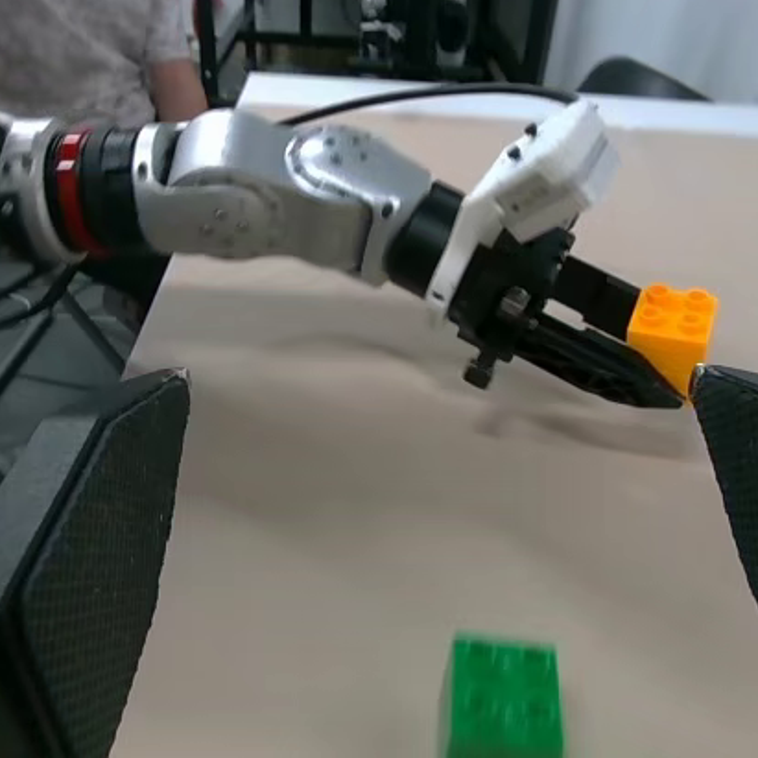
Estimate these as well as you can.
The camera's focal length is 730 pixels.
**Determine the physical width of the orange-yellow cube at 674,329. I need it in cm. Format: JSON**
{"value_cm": 3.5}

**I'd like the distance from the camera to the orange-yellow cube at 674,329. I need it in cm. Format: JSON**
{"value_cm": 32.1}

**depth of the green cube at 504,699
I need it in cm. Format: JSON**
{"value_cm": 19.5}

